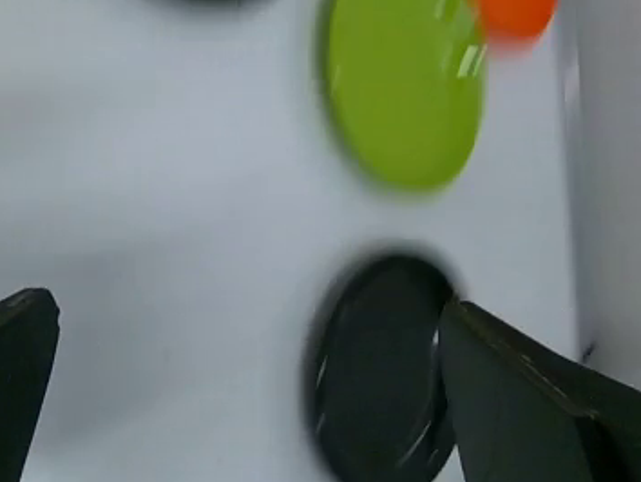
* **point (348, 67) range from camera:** 41.7 centimetres
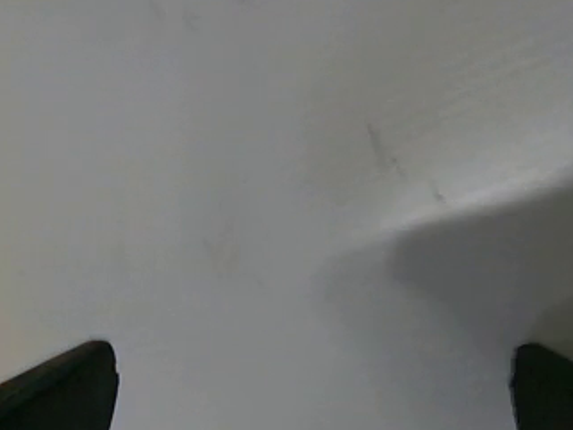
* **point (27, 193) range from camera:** 28.0 centimetres
